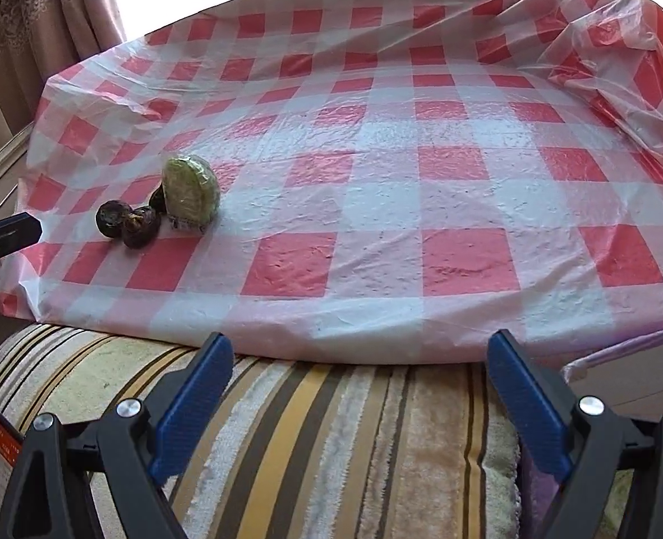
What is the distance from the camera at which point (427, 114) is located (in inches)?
13.15

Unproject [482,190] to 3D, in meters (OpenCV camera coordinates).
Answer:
(0.112, -0.058, 0.236)

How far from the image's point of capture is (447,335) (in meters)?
0.167

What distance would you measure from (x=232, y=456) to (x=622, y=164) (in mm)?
368

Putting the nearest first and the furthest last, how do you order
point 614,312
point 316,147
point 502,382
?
point 502,382
point 614,312
point 316,147

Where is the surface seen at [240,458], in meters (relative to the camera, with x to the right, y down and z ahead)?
(-0.040, 0.081, 0.129)

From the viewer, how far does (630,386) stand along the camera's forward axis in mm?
166

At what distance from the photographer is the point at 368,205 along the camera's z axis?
0.815 ft

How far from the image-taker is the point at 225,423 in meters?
0.144

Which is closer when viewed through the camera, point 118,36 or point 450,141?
point 450,141

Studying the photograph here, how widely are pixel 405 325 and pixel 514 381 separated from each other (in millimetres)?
89

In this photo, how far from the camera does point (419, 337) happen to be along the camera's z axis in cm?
17.0

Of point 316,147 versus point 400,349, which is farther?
point 316,147

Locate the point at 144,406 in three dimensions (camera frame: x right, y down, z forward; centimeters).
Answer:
(-4.7, 3.5, 7.3)

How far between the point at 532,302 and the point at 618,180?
16.8cm

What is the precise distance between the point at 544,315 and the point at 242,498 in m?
0.172

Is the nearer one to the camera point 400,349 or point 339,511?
point 339,511

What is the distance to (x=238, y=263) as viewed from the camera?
236 millimetres

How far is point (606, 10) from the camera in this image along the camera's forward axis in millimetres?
214

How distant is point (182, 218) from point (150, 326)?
101mm

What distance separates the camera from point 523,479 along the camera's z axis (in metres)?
0.132

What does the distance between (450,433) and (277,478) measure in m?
0.081

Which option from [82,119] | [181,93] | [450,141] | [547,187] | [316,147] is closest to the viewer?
[547,187]
